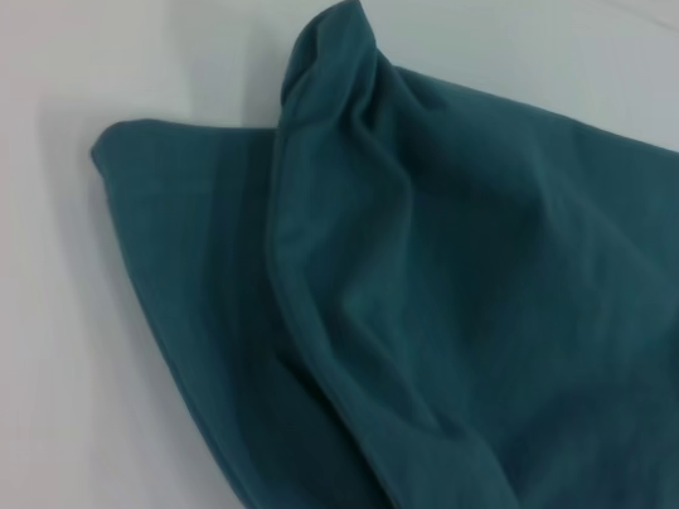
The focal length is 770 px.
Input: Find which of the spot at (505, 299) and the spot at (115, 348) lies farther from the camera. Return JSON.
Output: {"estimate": "spot at (505, 299)"}
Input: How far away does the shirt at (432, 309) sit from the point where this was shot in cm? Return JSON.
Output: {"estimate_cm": 24.5}
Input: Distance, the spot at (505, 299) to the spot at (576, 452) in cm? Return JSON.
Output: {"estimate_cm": 5.4}
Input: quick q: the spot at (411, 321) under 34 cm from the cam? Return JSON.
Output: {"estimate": true}
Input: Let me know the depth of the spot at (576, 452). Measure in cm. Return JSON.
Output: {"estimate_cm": 25.1}
